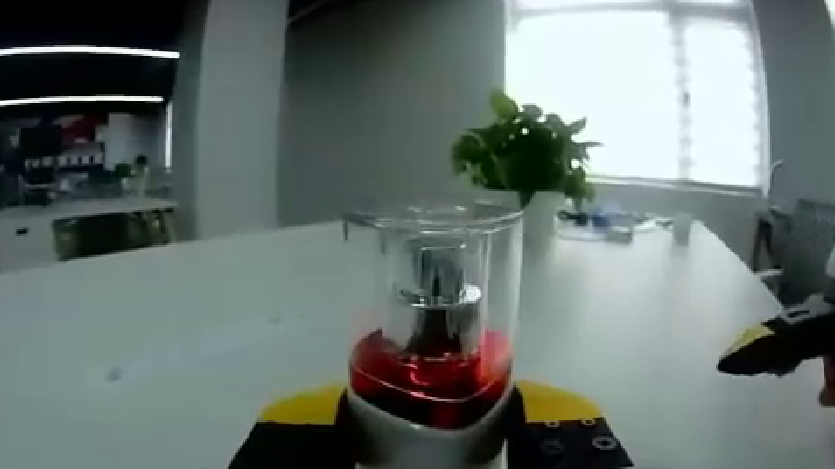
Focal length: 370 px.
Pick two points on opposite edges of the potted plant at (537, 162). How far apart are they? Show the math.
Real size ≈ 28.8 cm
Edges: (495, 122), (582, 204)
Size in pixels = sqrt((582 - 495)^2 + (204 - 122)^2) = 120 px
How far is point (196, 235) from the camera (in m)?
2.246
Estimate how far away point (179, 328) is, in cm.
33.5
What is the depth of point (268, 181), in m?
2.653
